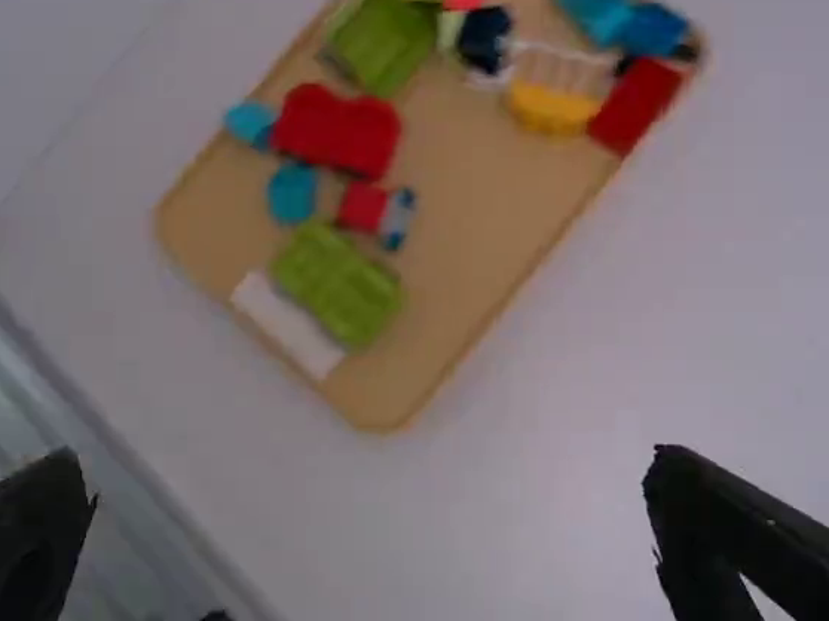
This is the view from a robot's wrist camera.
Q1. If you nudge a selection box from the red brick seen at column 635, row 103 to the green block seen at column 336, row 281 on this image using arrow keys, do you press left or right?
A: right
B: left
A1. B

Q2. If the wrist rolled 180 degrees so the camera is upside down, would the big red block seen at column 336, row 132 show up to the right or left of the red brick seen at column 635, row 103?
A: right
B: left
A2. A

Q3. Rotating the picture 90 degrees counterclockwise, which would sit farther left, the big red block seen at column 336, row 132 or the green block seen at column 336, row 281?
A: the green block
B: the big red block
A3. B

